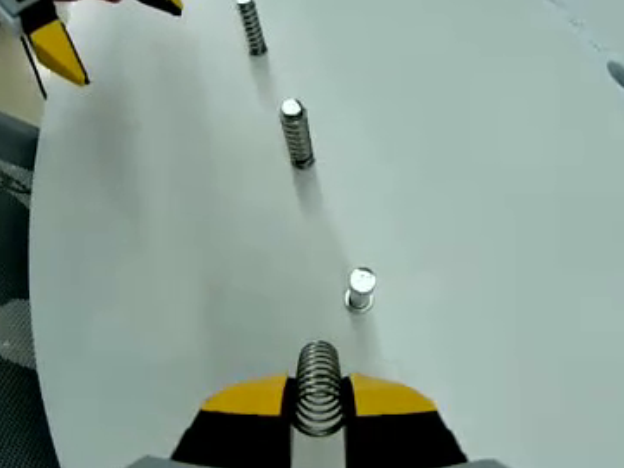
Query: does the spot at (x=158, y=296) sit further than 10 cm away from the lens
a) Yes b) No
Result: a) Yes
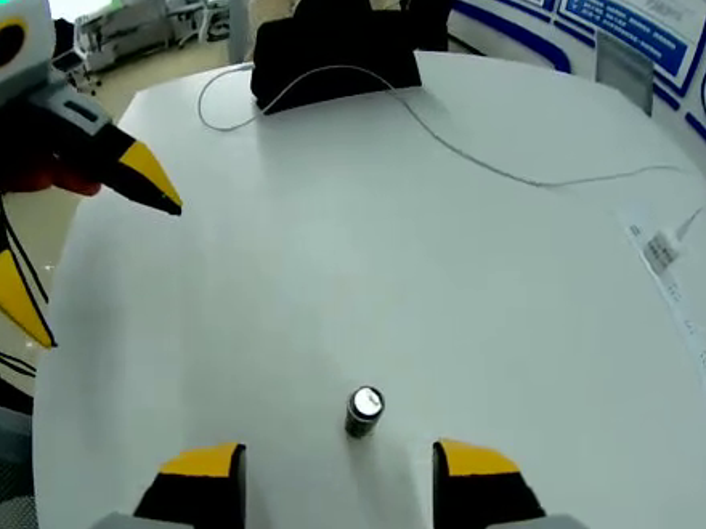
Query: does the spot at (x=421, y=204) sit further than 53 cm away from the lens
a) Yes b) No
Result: b) No
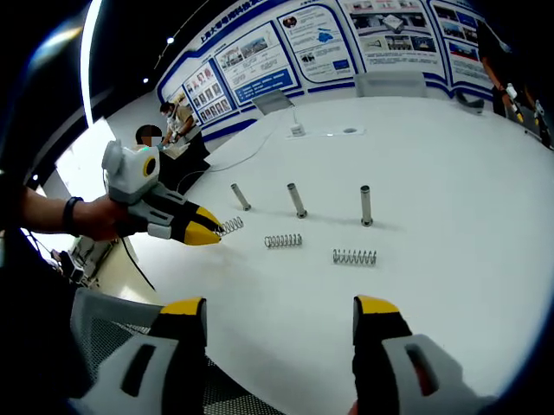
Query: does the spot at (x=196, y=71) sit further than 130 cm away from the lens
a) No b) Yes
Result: b) Yes
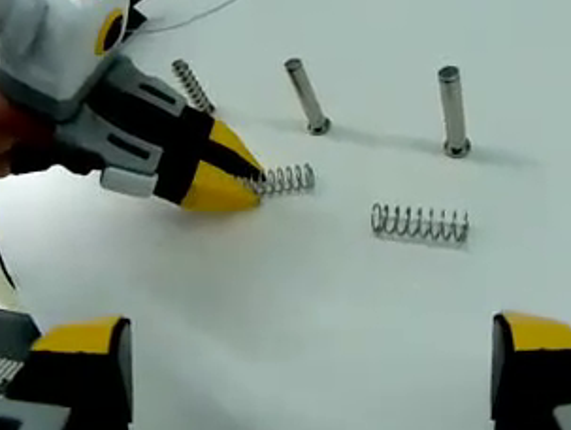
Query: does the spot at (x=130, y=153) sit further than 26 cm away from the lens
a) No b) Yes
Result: a) No
